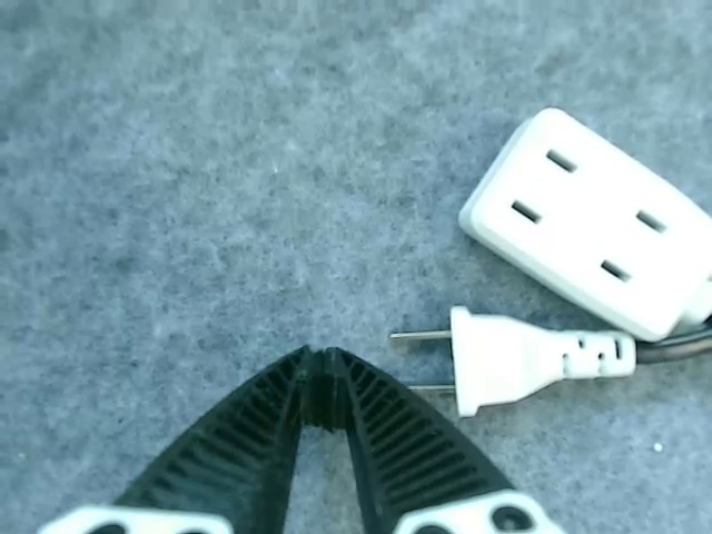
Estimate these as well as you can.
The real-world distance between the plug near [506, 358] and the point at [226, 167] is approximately 7.9cm.
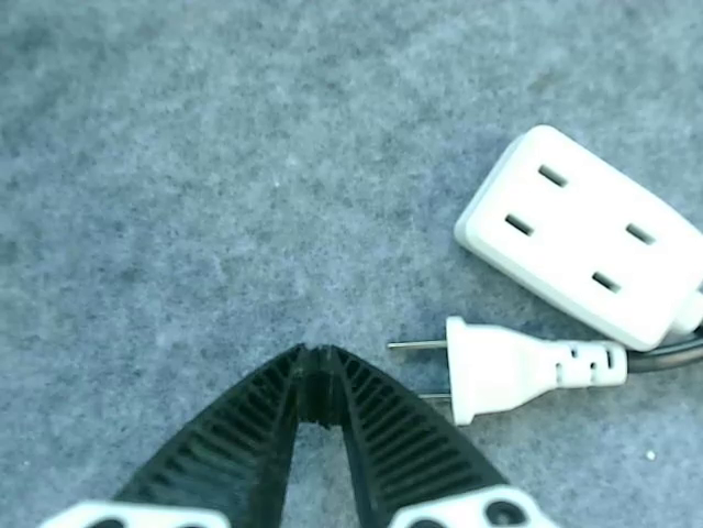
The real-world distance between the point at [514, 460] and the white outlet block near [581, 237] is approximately 5.7cm.
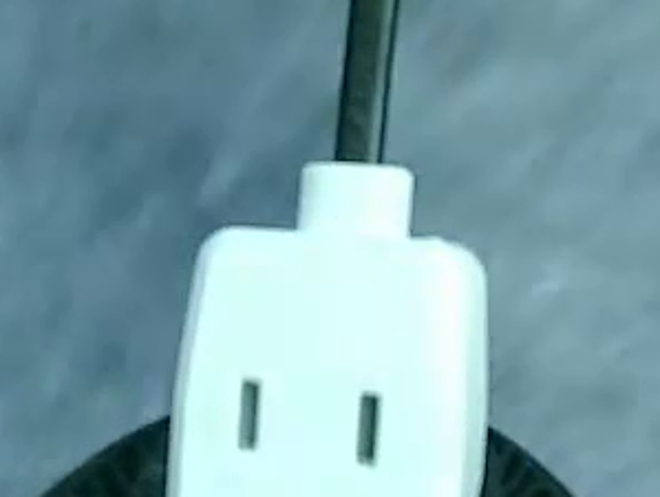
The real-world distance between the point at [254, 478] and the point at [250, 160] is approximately 5.0cm.
